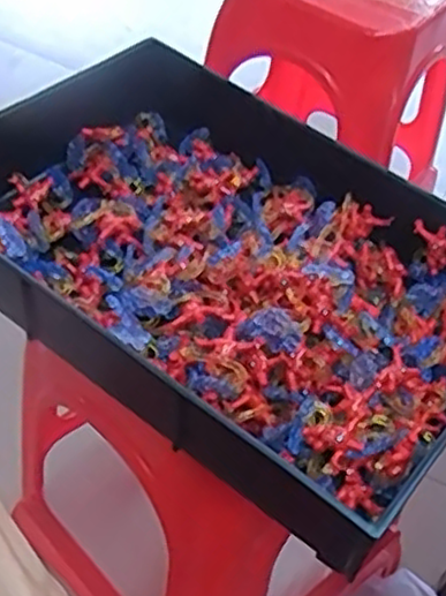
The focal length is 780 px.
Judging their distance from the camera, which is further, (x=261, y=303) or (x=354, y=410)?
(x=261, y=303)

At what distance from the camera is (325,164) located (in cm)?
75.1

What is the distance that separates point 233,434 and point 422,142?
3.850ft

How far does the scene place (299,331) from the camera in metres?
0.562

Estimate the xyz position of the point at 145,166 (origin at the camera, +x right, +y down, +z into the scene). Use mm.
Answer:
(-75, -128, 783)

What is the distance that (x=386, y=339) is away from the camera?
0.623 metres

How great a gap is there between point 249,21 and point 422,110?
1.501 feet

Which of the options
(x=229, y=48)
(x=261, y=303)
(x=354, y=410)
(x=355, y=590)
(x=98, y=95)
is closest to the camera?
(x=354, y=410)

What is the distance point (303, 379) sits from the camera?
0.573 meters

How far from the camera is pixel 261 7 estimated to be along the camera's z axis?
1.187 meters

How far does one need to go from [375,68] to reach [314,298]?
629 mm

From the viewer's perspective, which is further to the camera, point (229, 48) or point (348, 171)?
point (229, 48)

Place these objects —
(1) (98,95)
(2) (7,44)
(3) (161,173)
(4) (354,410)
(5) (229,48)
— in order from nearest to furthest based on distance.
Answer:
1. (4) (354,410)
2. (3) (161,173)
3. (1) (98,95)
4. (5) (229,48)
5. (2) (7,44)

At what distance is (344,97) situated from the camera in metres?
1.163

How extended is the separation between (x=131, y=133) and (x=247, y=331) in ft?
1.062

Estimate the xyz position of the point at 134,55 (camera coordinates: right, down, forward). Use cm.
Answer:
(-9.3, -25.6, 85.4)

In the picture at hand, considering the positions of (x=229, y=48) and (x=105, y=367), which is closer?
(x=105, y=367)

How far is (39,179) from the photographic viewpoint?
75.3cm

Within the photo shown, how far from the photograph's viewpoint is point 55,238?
702 mm

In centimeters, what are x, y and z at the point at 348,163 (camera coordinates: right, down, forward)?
(11.8, -12.6, 73.2)

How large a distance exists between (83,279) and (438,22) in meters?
0.829

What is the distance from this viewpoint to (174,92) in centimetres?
83.9

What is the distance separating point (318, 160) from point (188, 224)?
0.148 m
